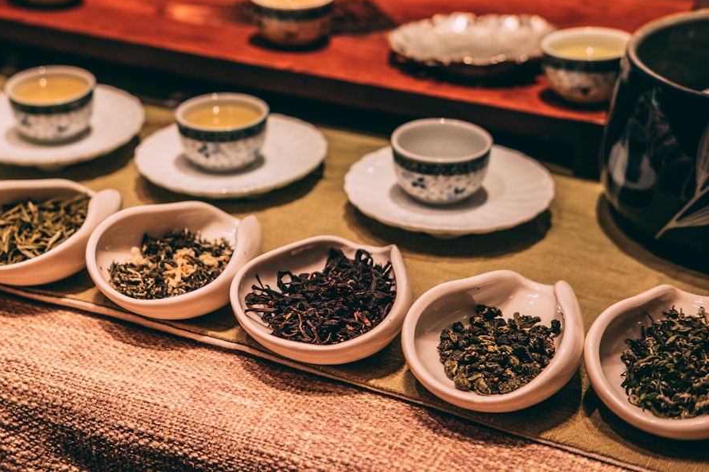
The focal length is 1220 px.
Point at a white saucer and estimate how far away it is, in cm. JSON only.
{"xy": [464, 217], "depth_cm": 79.7}
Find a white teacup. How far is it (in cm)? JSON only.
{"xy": [440, 159], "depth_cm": 77.7}
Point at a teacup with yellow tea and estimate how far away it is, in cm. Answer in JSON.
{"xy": [222, 129], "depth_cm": 81.8}
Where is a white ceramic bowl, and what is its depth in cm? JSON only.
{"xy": [509, 302], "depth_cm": 72.0}
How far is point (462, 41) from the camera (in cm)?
93.3
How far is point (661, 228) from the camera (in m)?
0.760
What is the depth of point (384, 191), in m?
0.824
